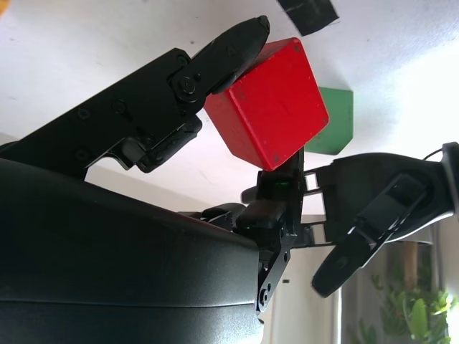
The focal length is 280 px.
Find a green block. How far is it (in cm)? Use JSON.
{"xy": [330, 141], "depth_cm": 27.2}
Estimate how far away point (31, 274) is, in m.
0.047
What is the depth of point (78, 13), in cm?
21.9
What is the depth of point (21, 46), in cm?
26.6
